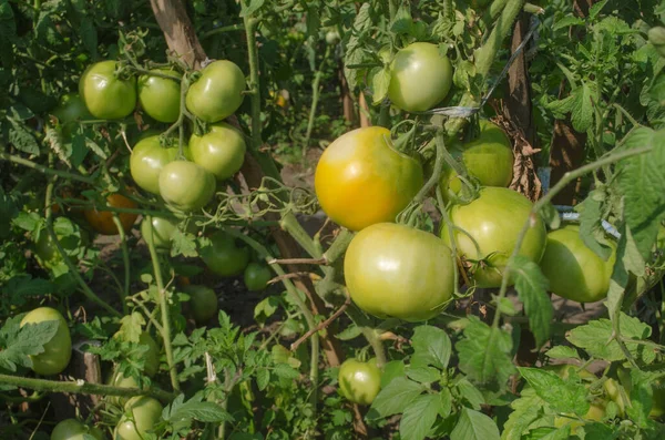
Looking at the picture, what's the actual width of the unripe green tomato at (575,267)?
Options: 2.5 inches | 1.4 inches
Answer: 2.5 inches
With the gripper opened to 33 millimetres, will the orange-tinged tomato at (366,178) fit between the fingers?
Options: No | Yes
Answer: No
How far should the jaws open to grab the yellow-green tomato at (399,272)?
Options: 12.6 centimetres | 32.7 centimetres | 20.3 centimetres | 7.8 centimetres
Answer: 7.8 centimetres
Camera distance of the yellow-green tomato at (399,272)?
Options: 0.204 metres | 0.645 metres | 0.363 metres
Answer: 0.645 metres
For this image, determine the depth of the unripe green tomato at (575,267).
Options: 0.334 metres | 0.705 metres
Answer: 0.705 metres
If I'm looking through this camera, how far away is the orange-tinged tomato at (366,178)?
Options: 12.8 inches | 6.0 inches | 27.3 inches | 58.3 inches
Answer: 27.3 inches
